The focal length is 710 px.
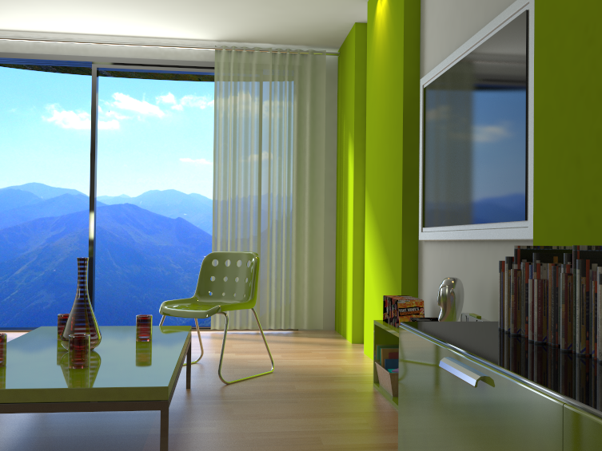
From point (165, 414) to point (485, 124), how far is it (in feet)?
5.86

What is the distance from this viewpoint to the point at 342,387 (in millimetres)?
4010

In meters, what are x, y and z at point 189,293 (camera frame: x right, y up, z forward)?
(-1.98, -1.21, 12.62)

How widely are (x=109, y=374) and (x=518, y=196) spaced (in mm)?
1646

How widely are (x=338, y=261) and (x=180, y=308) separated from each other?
2.42 meters

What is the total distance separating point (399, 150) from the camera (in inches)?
168

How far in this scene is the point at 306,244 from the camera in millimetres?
6489

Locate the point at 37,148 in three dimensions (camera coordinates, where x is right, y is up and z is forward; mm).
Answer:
(-4461, 1312, 12123)

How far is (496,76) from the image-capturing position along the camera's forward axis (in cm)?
293

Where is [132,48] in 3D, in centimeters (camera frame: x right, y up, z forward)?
(-153, 162, 650)

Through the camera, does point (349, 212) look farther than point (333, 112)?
No

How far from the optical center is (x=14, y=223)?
12.0 meters

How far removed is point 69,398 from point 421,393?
3.73ft

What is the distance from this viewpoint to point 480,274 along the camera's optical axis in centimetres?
316

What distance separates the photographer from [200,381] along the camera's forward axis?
4145 millimetres

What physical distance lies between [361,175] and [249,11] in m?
1.58

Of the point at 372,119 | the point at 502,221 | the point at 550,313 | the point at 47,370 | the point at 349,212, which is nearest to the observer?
the point at 550,313

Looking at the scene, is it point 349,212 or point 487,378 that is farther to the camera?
point 349,212

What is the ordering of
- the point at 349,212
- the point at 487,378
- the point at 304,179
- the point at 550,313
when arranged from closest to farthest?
the point at 487,378, the point at 550,313, the point at 349,212, the point at 304,179

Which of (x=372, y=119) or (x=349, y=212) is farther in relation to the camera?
(x=349, y=212)

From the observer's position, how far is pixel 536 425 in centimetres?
120

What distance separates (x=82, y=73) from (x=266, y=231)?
7383 mm

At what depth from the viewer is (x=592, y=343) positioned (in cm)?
152
